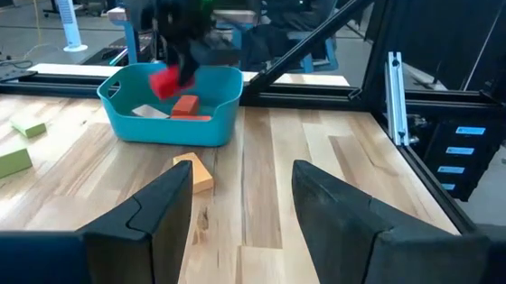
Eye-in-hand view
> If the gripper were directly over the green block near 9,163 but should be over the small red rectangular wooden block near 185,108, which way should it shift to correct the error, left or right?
right
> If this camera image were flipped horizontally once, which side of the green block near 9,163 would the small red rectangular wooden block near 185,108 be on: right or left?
left
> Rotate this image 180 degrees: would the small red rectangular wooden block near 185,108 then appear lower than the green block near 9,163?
yes
